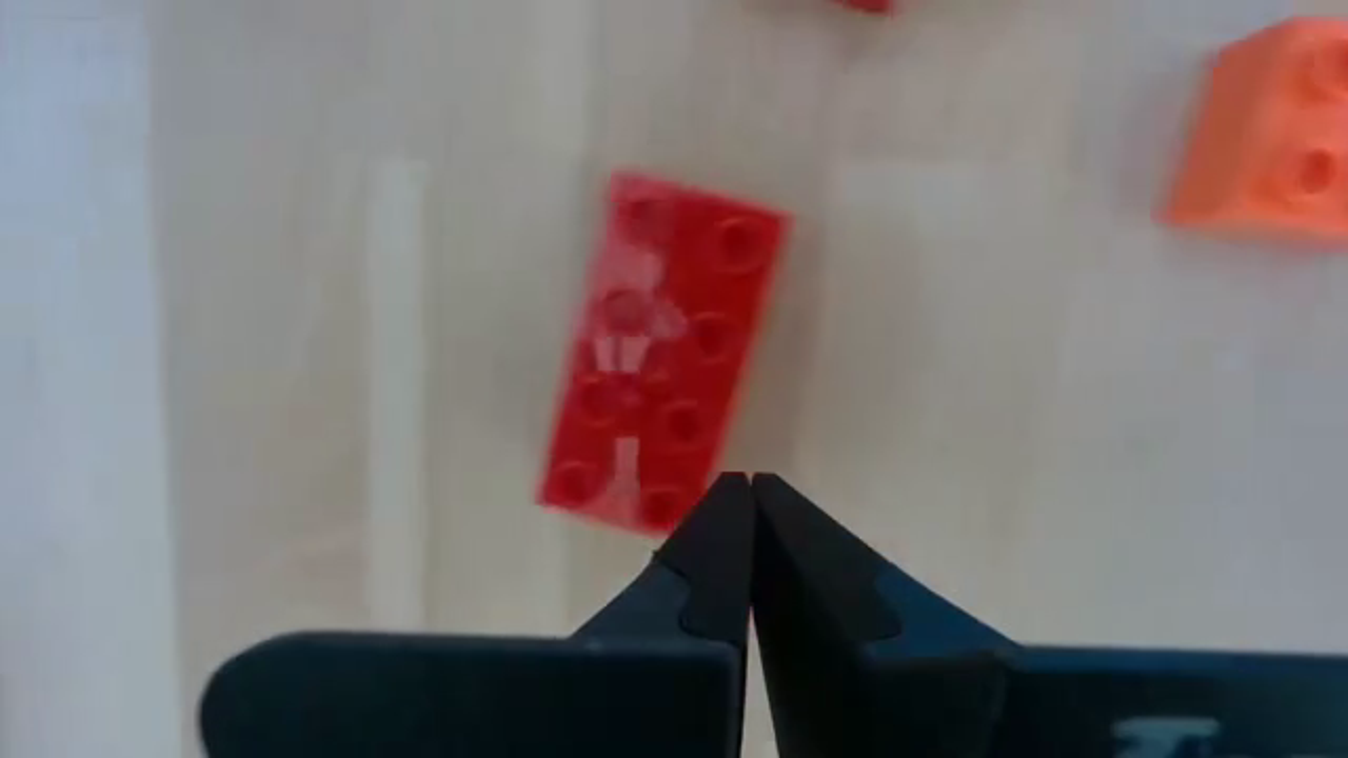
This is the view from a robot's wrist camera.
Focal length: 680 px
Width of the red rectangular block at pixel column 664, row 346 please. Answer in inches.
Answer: 1.1 inches
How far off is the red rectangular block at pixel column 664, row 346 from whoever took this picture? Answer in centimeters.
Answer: 11.6 centimeters
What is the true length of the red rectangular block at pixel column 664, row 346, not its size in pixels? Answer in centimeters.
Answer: 6.0 centimeters
